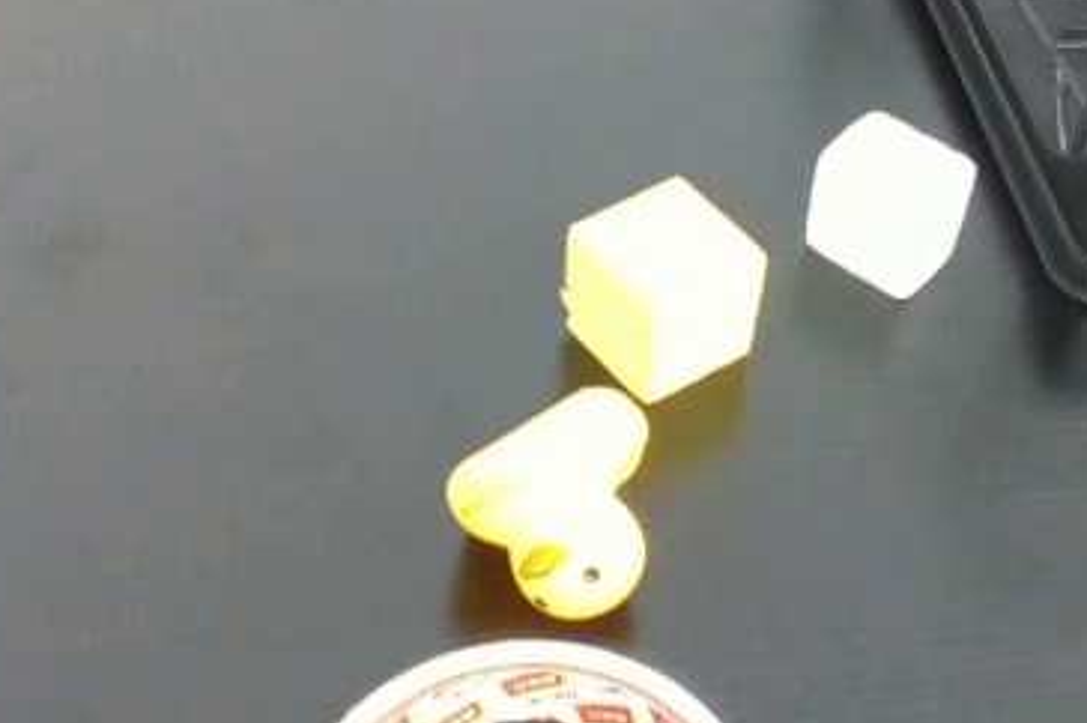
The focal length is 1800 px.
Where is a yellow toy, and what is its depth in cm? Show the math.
Pixel: (536, 491)
Endpoints: (525, 426), (629, 596)
Size in pixels = √((629 - 525)² + (596 - 426)²) = 199 px
True size ≈ 4.5 cm
Distance = focal length · true size / size in pixels = 1800 · 4.5 / 199 = 40.7 cm
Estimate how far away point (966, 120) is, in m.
0.569
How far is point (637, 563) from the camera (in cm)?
40.5
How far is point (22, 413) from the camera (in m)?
0.433
